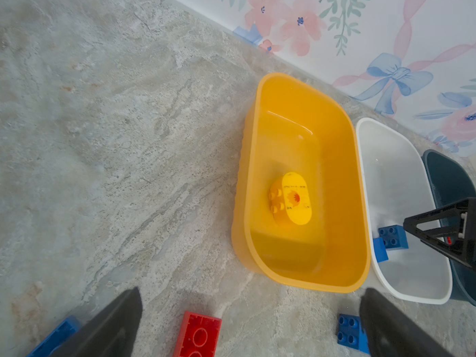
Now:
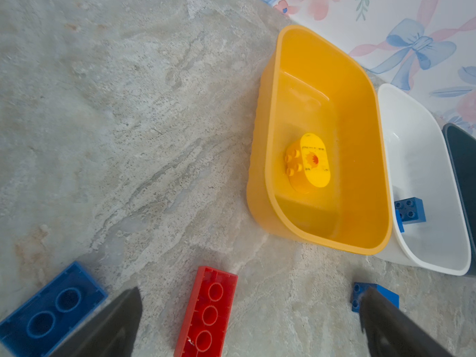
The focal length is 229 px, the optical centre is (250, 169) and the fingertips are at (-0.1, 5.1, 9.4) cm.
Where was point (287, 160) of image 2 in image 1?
[271, 197]
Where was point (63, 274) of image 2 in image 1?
[57, 331]
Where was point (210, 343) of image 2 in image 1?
out of view
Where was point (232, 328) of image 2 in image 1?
out of view
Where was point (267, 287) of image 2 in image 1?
[252, 325]
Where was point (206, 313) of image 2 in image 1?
out of view
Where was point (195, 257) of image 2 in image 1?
[181, 301]
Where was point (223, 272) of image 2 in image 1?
[207, 317]
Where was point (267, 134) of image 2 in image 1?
[247, 178]
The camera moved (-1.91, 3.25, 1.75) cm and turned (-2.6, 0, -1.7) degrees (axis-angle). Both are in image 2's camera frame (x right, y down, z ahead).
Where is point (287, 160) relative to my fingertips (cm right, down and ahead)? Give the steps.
In image 1: (271, 197)
Lens distortion: small, but non-square pixels can throw off triangulation
Estimated depth: about 28.1 cm
Right of the camera = (x - centre x) * depth / focal length = (287 - 250) * 28.1 / 229 = 4.5 cm
Down from the camera = (y - centre y) * depth / focal length = (160 - 169) * 28.1 / 229 = -1.1 cm
Offset = (right, down, depth) - fingertips = (4.5, -1.1, 28.1) - (-0.1, 5.1, 9.4) = (4.6, -6.2, 18.7) cm
Between the fingers? no
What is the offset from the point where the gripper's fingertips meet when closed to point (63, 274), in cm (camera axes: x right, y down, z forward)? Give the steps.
In image 1: (57, 331)
Lens distortion: small, but non-square pixels can throw off triangulation
Estimated depth: about 15.0 cm
Right of the camera: about -12.2 cm
Down from the camera: about 6.4 cm
Offset = (right, down, depth) - fingertips = (-12.2, 6.4, 15.0) - (-0.1, 5.1, 9.4) = (-12.1, 1.3, 5.6) cm
Between the fingers? no
